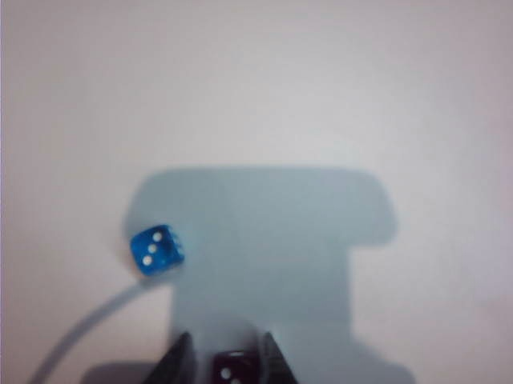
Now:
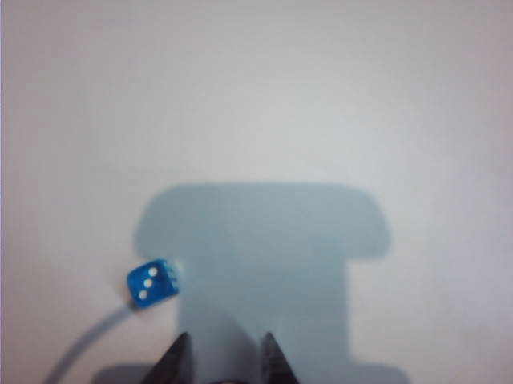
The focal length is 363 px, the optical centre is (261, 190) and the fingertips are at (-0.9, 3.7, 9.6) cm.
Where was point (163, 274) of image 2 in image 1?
[168, 239]
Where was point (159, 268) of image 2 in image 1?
[164, 233]
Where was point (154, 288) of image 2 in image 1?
[158, 254]
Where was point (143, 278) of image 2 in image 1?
[147, 243]
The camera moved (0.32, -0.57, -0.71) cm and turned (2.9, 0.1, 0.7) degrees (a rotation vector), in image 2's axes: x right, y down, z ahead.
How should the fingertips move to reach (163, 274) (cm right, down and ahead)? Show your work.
Same point in image 1: (168, 239)
Lens distortion: small
With the camera's turn undone = (168, 239) rotated by (-2.9, -0.1, -0.7) degrees = (167, 259)
Disparity in y = 259 - 274 = -15 px
Pixels from centre = 259 - 190 = 69 px
Depth = (focal length · move down - pixels from centre · move ahead) / disparity = (363 · (-0.57) - 69 · (-0.71)) / (-15) = (-206.91 - (-48.99)) / (-15) = -157.92 / (-15) = 10.5 cm
Right of the camera = (x - centre x) · depth / focal length = (163 - 261) · 10.5 / 363 = -2.8 cm
Down from the camera = (y - centre y) · depth / focal length = (274 - 190) · 10.5 / 363 = 2.4 cm
Offset = (right, down, depth) - fingertips = (-2.8, 2.4, 10.5) - (-0.9, 3.7, 9.6) = (-1.9, -1.3, 0.9) cm
Between the fingers? maybe
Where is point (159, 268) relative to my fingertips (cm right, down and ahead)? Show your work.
Same point in image 1: (164, 233)
Lens distortion: small
With the camera's turn undone = (164, 233) rotated by (-2.9, -0.1, -0.7) degrees = (163, 253)
Disparity in y = 253 - 268 = -15 px
Pixels from centre = 253 - 190 = 63 px
Depth = (focal length · move down - pixels from centre · move ahead) / disparity = (363 · (-0.57) - 63 · (-0.71)) / (-15) = (-206.91 - (-44.73)) / (-15) = -162.18 / (-15) = 10.8 cm
Right of the camera = (x - centre x) · depth / focal length = (159 - 261) · 10.8 / 363 = -3.0 cm
Down from the camera = (y - centre y) · depth / focal length = (268 - 190) · 10.8 / 363 = 2.3 cm
Offset = (right, down, depth) - fingertips = (-3.0, 2.3, 10.8) - (-0.9, 3.7, 9.6) = (-2.1, -1.4, 1.2) cm
Between the fingers? no
